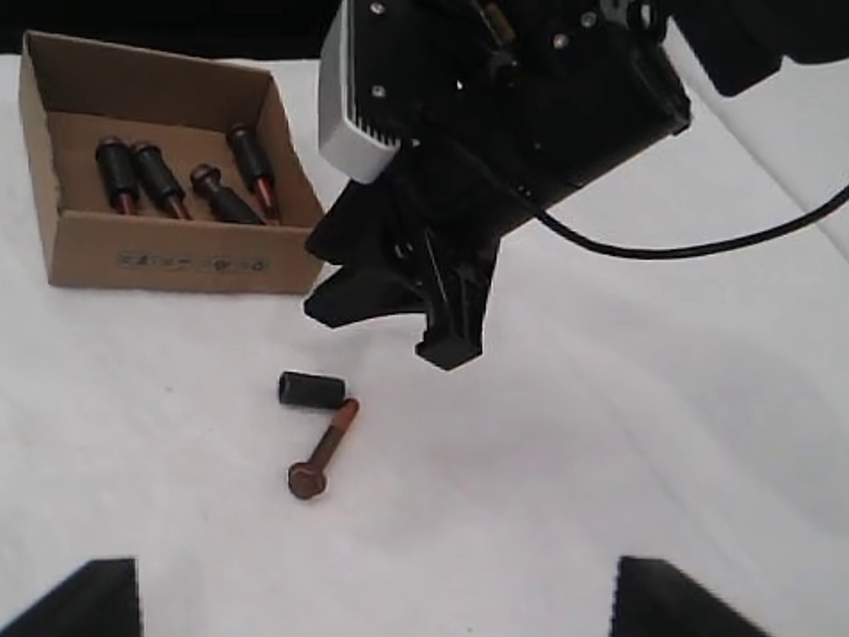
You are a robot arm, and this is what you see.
<question>Which is closer: the brown bolt at pixel (305, 475), the cardboard box?</question>
<answer>brown bolt</answer>
<question>Determine the physical width of the cardboard box. Measure in cm. A rough figure will do.</question>
<answer>15</answer>
<question>Next, the distance between the brown bolt at pixel (305, 475) and the cardboard box at pixel (84, 89). Measure in cm. A rough figure will do.</question>
<answer>28</answer>
